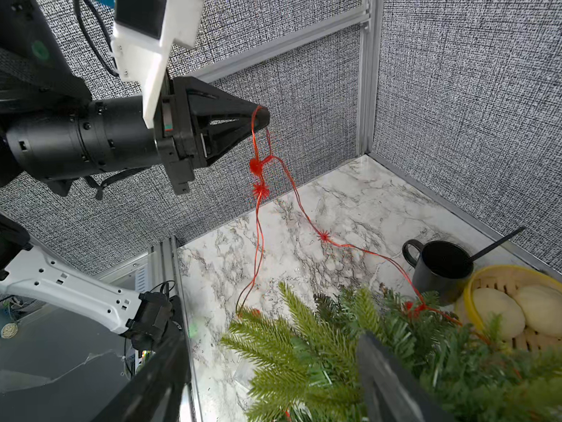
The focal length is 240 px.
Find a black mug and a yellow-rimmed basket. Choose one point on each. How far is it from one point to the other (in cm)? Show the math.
Black mug: pixel (443, 267), depth ≈ 48.6 cm
Yellow-rimmed basket: pixel (503, 277), depth ≈ 44.8 cm
Difference across the image ≈ 8.5 cm
Depth difference = 48.6 - 44.8 = 3.8 cm
Distance = sqrt(difference across the image^2 + depth difference^2) = sqrt(8.5^2 + 3.8^2) = 9.3 cm
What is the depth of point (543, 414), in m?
0.117
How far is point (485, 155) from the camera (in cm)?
54.5
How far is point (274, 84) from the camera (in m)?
0.673
